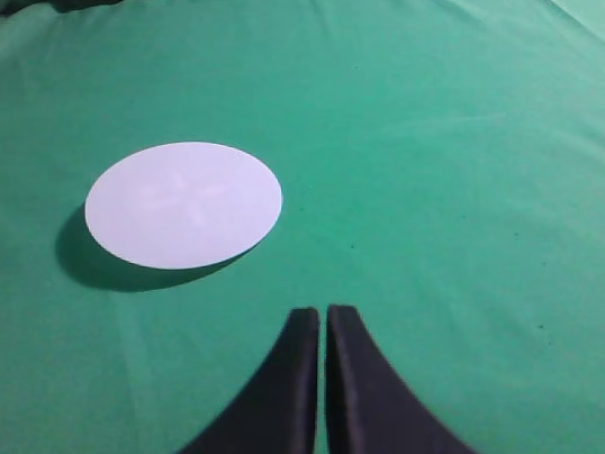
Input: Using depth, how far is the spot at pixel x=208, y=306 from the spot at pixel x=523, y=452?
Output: Approximately 6.3 inches.
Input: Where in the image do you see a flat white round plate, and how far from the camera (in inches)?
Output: x=182, y=202, 13.5 inches
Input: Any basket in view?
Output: Nope.
